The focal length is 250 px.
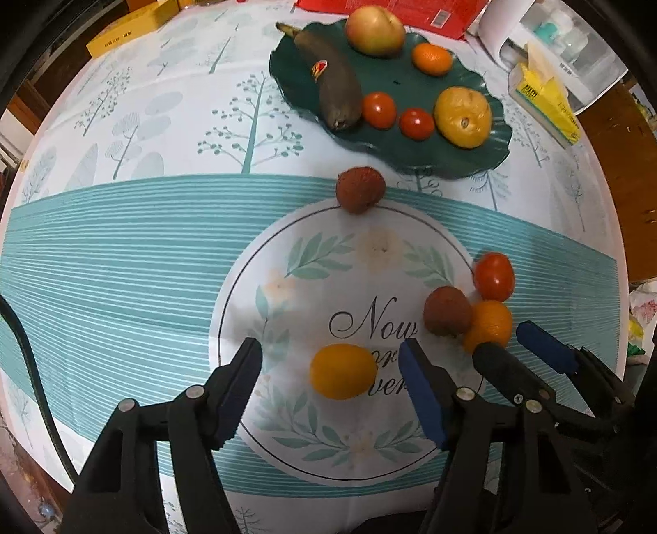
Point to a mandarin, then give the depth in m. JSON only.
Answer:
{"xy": [488, 324], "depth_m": 0.130}

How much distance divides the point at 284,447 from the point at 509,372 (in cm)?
14.0

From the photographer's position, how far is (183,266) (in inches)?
5.75

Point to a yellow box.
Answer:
[127, 30]

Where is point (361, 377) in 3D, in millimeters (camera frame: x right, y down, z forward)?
(18, 52, 125)

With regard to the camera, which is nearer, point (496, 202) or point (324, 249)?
point (324, 249)

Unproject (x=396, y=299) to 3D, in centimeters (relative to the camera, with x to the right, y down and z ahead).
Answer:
(4.5, 1.3, 15.9)

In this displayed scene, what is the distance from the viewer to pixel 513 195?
189 millimetres

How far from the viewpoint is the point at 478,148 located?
17.4 centimetres

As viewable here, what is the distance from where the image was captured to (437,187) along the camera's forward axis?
177 millimetres

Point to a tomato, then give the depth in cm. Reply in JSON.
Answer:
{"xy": [494, 276], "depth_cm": 14.6}

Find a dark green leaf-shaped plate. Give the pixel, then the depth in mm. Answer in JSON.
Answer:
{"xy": [485, 160], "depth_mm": 166}

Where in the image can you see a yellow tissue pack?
[546,102]

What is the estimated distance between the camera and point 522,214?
0.615ft

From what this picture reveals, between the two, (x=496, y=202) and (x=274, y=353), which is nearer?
(x=274, y=353)

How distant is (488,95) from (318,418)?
35.3 cm

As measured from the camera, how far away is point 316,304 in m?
0.153

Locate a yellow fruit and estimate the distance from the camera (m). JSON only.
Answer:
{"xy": [343, 371], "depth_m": 0.123}

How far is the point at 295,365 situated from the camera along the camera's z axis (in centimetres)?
14.6

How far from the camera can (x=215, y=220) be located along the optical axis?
0.502 ft

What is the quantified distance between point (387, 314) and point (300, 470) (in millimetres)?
123

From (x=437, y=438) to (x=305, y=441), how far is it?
10.5cm
